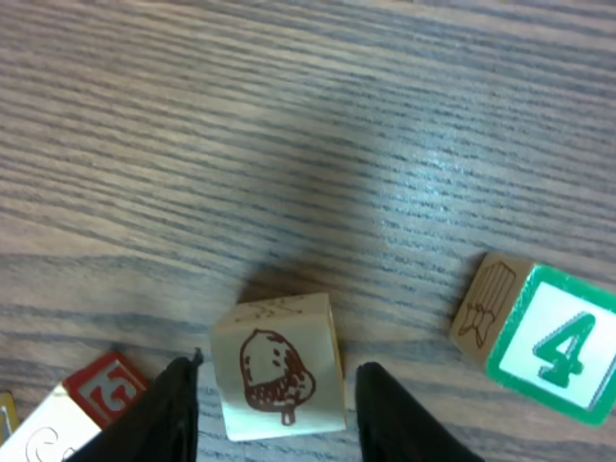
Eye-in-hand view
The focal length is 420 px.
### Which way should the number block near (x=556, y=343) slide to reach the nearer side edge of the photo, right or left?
right

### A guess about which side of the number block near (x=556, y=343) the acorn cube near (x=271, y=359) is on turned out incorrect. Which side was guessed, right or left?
right

